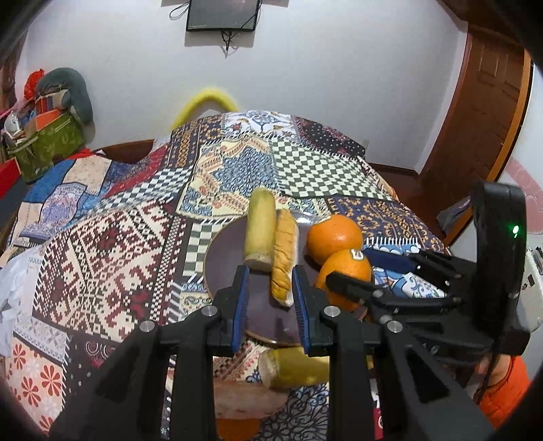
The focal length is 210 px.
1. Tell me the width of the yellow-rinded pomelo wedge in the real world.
Approximately 0.9 inches.
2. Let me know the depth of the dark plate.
Depth: 8.3 inches.
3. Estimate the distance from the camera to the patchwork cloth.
Its depth is about 7.4 inches.
